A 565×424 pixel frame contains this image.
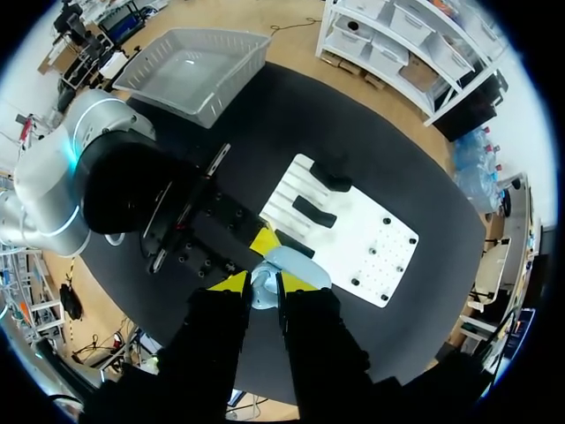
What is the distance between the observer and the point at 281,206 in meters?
0.29

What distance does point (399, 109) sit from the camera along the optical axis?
3.717 feet

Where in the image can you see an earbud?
(262, 294)

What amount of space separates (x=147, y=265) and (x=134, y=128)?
0.26 m

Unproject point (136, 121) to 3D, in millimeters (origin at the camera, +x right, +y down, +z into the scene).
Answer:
(-138, -87, 140)

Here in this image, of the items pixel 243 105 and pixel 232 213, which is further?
pixel 243 105

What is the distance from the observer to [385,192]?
0.994 ft

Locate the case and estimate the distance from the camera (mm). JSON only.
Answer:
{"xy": [291, 268], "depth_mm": 111}

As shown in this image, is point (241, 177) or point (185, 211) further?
point (241, 177)

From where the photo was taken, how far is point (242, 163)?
311 mm

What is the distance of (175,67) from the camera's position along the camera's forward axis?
1.145 feet

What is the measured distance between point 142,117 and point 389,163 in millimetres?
406

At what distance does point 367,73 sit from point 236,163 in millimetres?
1583

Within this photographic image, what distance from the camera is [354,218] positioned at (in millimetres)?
292

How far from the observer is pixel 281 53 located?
1219 millimetres

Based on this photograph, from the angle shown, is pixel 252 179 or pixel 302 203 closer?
pixel 302 203

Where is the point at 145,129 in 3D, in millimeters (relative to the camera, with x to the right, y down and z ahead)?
(-137, -83, 157)

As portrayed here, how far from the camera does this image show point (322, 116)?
0.32 m

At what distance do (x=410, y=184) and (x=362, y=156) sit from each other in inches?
4.98
